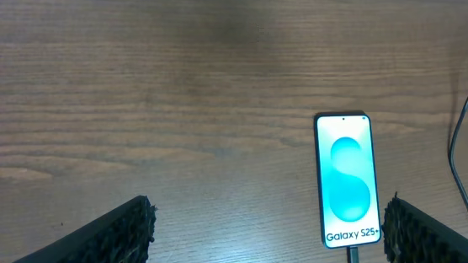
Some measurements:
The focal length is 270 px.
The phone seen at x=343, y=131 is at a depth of 34.0 cm.
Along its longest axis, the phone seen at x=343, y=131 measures 15.9 cm.
